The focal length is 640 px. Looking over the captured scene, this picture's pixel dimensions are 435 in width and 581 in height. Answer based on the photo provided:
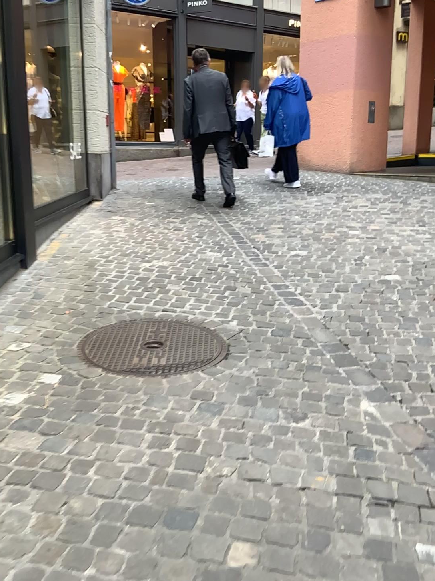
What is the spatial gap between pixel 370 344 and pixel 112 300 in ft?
5.13

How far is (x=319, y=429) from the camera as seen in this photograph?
254cm

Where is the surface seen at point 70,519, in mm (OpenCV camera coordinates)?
(-440, 684, 1958)

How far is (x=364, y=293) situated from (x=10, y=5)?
9.62ft

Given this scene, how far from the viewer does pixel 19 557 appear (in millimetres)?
1800

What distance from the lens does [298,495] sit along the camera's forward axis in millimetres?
2128

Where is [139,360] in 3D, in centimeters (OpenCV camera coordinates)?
(-37, 33, 311)

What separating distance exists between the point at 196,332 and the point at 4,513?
1641 mm

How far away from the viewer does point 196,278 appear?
14.3 feet

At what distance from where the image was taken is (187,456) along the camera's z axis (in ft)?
7.60

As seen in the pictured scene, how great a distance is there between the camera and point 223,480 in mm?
2188

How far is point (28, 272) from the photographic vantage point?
430 centimetres

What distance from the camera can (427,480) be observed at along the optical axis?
7.34 ft

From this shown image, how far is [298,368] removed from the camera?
3.08 meters

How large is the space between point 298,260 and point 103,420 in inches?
103

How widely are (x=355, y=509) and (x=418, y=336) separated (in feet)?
5.29

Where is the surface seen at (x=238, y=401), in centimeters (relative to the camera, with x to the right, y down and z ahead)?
(9, 47, 274)
